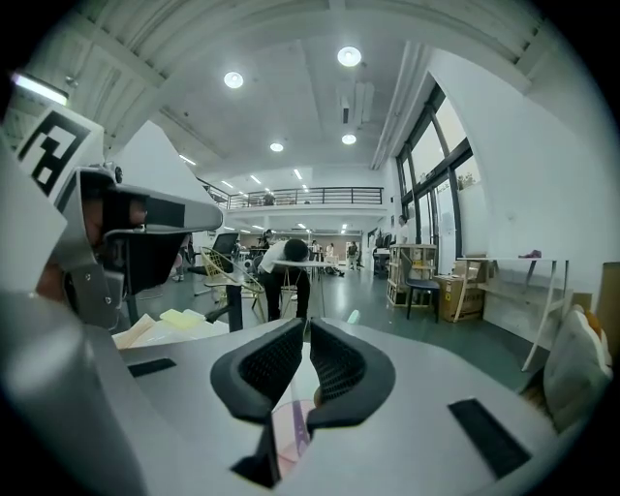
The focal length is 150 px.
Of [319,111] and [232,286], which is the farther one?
[319,111]

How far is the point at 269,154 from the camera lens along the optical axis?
5684 millimetres

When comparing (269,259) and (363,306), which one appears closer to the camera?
(269,259)

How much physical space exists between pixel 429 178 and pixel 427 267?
2392 millimetres

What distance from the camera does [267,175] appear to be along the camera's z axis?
629.1 cm

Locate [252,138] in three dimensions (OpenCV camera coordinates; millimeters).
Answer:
(-2187, -4200, 4716)

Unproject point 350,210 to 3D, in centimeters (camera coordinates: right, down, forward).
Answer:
(157.5, -135.3, 537.4)

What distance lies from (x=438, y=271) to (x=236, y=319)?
12.731 ft

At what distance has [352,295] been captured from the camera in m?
2.412

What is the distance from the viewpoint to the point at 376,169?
5.335 meters

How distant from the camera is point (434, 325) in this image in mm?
1180

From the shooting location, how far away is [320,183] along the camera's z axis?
233.33 inches

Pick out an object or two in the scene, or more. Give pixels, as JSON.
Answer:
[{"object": "cup", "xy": [290, 427]}]

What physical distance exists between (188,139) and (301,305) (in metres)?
7.588

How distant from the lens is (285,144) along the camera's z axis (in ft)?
16.928

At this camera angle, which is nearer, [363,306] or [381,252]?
[363,306]

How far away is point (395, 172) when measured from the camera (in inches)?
170.91

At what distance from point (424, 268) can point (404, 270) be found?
21.22 inches
